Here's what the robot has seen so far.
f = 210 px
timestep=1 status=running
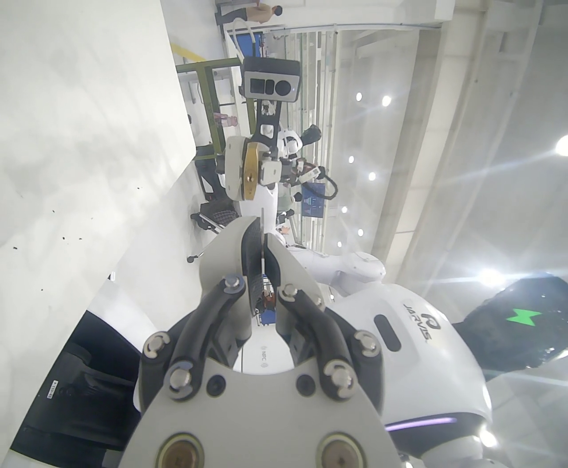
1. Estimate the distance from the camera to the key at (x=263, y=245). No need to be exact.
122 millimetres
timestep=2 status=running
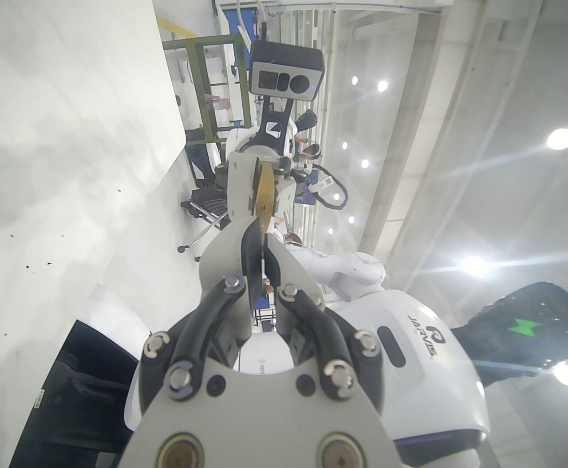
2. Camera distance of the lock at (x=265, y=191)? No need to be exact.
140 millimetres
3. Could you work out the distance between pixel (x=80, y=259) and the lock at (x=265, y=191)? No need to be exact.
229 millimetres
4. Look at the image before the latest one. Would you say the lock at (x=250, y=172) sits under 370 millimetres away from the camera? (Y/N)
Y
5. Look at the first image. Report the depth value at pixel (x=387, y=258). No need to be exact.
5054 millimetres
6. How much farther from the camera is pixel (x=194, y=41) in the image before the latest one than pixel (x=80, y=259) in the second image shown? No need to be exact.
2590 millimetres
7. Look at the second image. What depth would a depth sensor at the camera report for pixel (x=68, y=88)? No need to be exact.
213 millimetres
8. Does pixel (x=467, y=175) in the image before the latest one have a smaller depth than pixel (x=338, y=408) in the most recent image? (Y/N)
N
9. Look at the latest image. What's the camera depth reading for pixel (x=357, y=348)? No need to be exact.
70 millimetres
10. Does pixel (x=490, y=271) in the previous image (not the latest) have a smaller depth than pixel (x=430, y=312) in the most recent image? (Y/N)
N
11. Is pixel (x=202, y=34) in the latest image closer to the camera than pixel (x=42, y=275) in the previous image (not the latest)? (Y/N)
N
